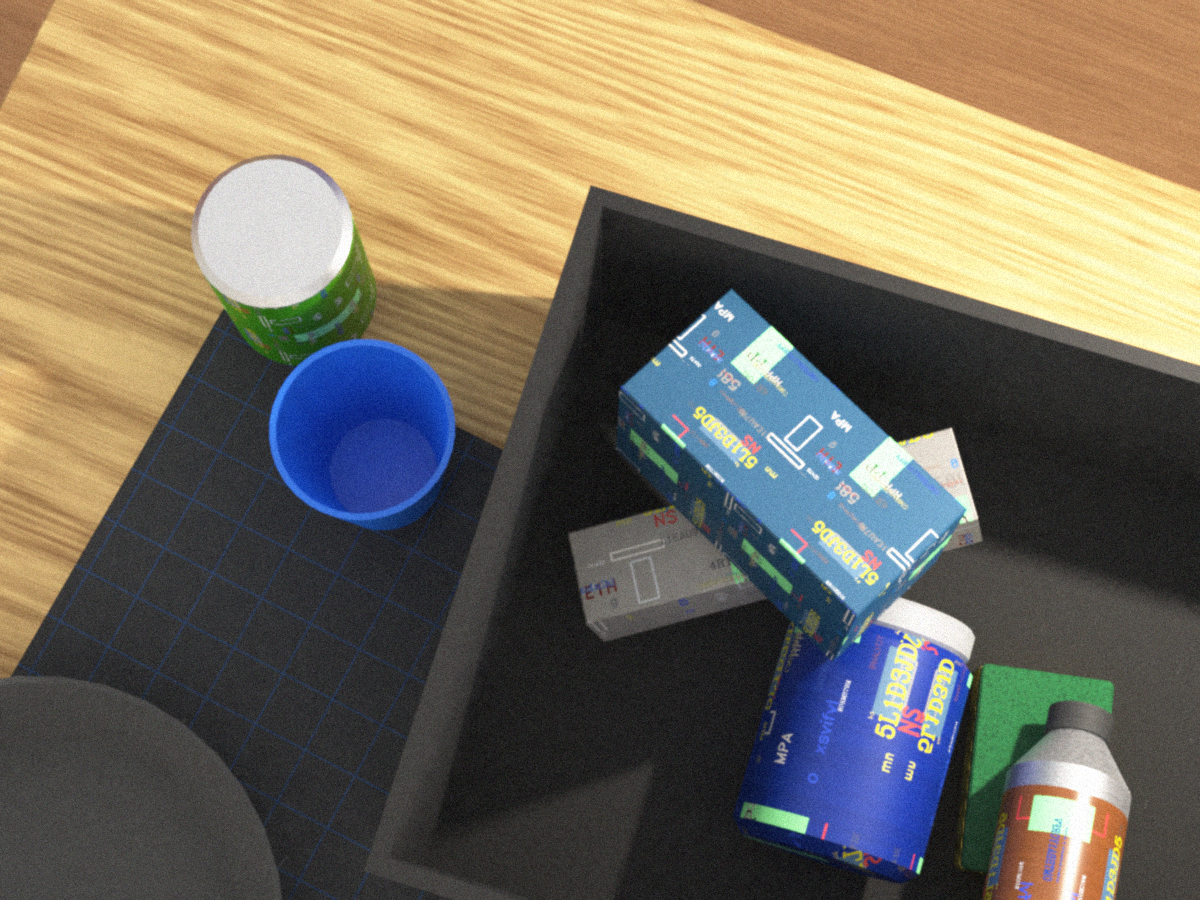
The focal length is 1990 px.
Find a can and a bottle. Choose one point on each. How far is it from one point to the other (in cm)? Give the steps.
Can: at (284, 257), depth ~ 90.3 cm
Bottle: at (1062, 813), depth ~ 87.2 cm
Gap in the image plane ~ 42.6 cm
Depth gap = 90.3 - 87.2 = 3.1 cm
Distance = sqrt(gap in the image plane**2 + depth gap**2) = sqrt(42.6**2 + 3.1**2) = 42.7 cm
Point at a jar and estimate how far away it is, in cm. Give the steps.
Location: (859, 744)
Edges: (820, 862), (897, 600)
Span in the image = sqrt((897 - 820)**2 + (862 - 600)**2) = 273 px
True span ~ 12.1 cm
Depth = focal length * true span / span in the image = 1990 * 12.1 / 273 = 88.2 cm
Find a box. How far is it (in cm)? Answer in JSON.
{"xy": [783, 474], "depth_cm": 82.8}
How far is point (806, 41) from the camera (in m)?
1.818
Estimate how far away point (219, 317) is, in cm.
101.1
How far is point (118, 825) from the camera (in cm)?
95.1
